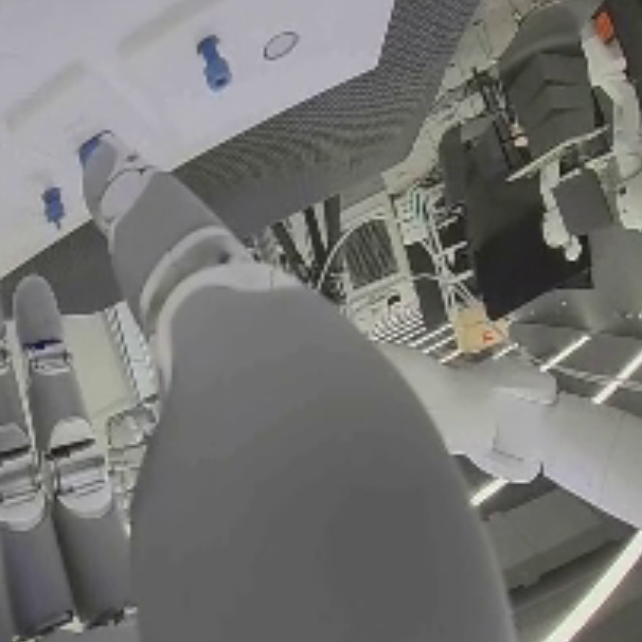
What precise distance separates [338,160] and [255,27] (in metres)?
0.314

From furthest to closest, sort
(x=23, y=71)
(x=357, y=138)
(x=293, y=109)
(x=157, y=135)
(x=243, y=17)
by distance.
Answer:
(x=357, y=138) → (x=293, y=109) → (x=157, y=135) → (x=243, y=17) → (x=23, y=71)

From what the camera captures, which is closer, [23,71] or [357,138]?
[23,71]

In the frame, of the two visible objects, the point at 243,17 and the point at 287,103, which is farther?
the point at 287,103

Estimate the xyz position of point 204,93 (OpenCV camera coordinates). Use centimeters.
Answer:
(-6.3, -11.1, 24.2)

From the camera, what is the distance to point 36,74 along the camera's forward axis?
151mm

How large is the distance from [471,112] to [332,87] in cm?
214.8

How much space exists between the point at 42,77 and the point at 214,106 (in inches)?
4.70

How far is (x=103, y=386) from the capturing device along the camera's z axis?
109.4 cm

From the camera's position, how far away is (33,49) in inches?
5.41

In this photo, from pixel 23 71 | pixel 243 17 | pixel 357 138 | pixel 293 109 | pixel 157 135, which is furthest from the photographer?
pixel 357 138

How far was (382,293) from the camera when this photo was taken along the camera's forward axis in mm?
2820

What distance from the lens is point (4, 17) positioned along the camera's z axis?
0.377 ft

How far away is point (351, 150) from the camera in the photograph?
1.650ft

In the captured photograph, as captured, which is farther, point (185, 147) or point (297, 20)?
point (185, 147)

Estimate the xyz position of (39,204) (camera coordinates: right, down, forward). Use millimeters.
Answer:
(-194, -72, 255)

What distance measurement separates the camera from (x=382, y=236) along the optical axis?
2.686m

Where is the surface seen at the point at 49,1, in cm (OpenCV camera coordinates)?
(-9.2, -10.1, 12.3)

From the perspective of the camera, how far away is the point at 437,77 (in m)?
0.402

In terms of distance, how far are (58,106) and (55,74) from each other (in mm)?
23

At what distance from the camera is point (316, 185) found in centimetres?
57.2

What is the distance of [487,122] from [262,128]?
211.9cm

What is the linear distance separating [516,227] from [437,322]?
1.095 m
